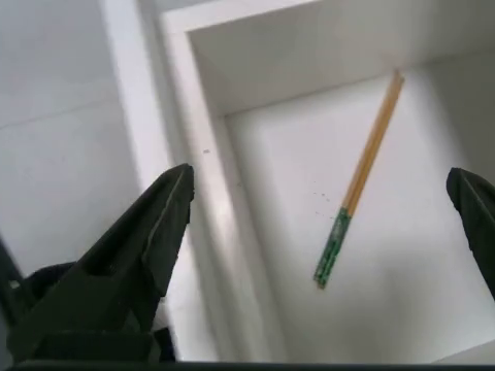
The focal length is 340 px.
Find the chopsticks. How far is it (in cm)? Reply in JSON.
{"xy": [359, 180], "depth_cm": 34.6}
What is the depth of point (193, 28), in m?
0.23
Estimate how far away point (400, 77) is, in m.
0.37
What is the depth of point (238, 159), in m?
0.35
